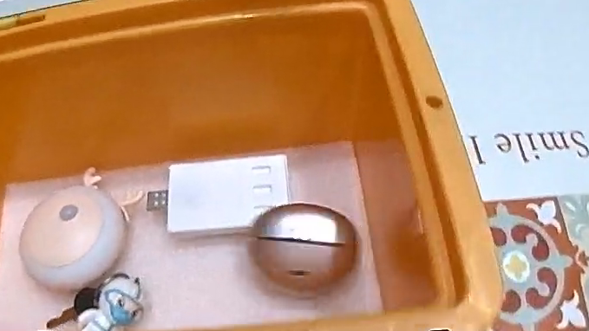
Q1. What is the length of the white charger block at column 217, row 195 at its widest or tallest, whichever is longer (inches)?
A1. 3.0

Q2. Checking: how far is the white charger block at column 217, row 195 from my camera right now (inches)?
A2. 12.9

